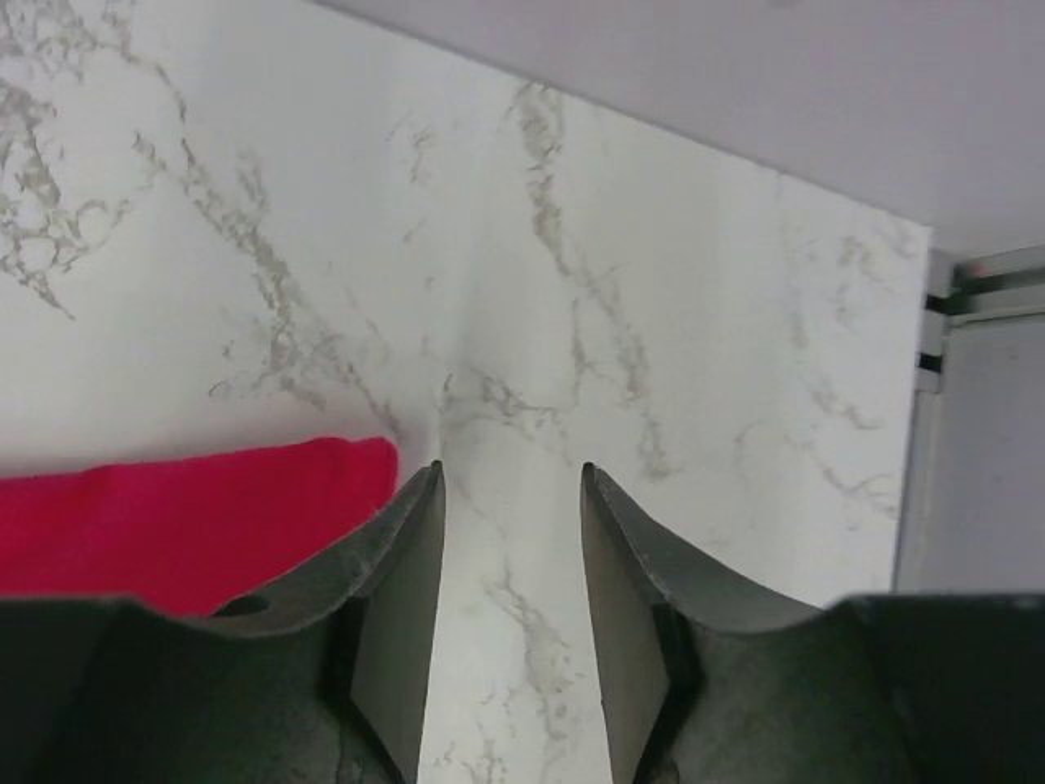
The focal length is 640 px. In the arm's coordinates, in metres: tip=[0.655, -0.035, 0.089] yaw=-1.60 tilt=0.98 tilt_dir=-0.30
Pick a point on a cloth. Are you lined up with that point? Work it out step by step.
Cloth: pixel (180, 534)
Where the gripper would land if it went straight down: (439, 468)
Error right in the picture: about -0.075 m
Error up in the picture: about -0.015 m
Picture right, in the arm's axes = (cos(yaw), sin(yaw)) = (cos(-1.60), sin(-1.60)) = (-0.029, -1.000)
Picture up, in the arm's axes = (-sin(yaw), cos(yaw)) = (1.000, -0.029)
Move = error right * picture right + error up * picture up = -0.075 * (-0.029, -1.000) + (-0.015) * (1.000, -0.029) = (-0.013, 0.075) m
Target = tip + move = (0.655, -0.035) + (-0.013, 0.075) = (0.642, 0.040) m
Distance to move = sqrt((-0.013)^2 + 0.075^2) = 0.076 m
Lined up (within 0.02 m)? 0.076 >= 0.02, so no
